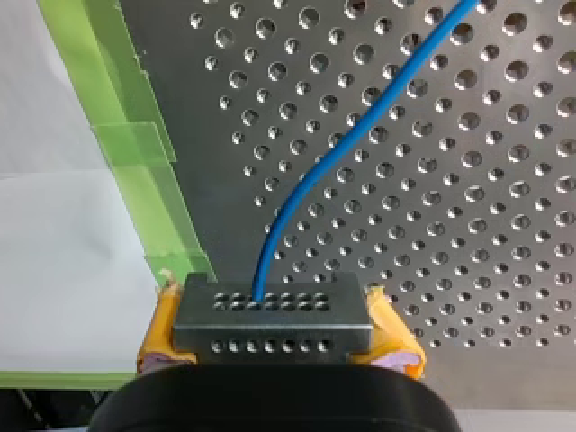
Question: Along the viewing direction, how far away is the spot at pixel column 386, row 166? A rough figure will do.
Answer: The spot at pixel column 386, row 166 sits about 0.28 metres away.

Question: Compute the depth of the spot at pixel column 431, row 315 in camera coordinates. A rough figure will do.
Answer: Estimated at 0.33 metres.

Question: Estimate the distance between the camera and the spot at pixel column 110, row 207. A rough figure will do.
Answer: The camera is 0.33 metres from the spot at pixel column 110, row 207.

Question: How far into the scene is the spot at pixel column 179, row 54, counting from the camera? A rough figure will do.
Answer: Depth: 0.26 metres.

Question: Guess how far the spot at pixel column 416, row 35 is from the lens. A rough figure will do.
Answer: Close to 0.23 metres.

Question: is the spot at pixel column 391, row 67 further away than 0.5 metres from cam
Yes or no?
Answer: no

